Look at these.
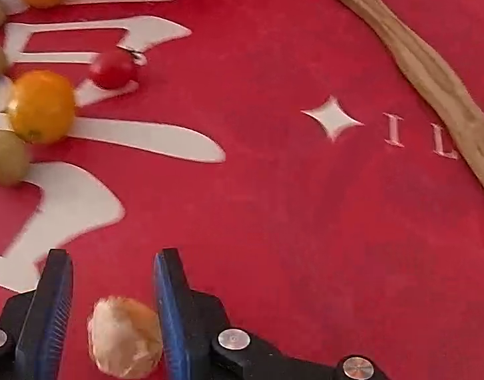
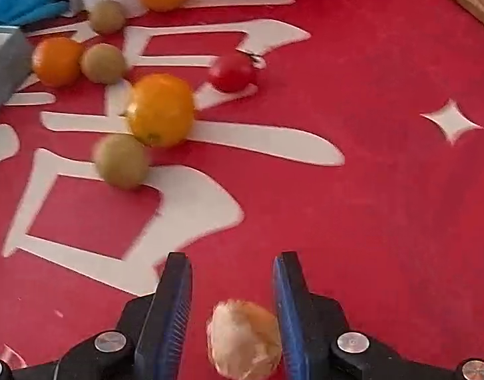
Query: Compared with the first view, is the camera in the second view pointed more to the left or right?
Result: left
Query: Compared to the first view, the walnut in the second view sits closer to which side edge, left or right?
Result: right
